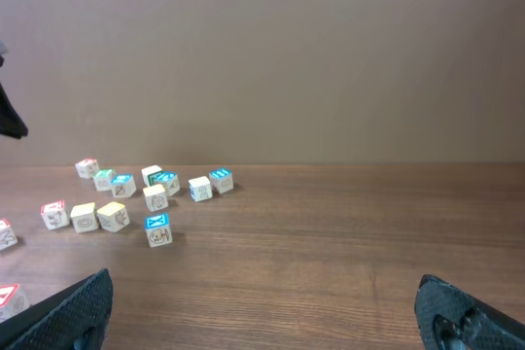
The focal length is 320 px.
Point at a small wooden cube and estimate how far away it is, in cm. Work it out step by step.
Pixel: (83, 213)
Edges: (81, 204), (86, 231)
Size in pixels = sqrt((86 - 81)**2 + (231 - 204)**2) = 27 px
True size ~ 4.0 cm
Distance = focal length * true size / size in pixels = 320 * 4.0 / 27 = 47.4 cm
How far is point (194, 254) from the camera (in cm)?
39.8
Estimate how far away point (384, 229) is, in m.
0.422
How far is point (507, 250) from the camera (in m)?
0.373
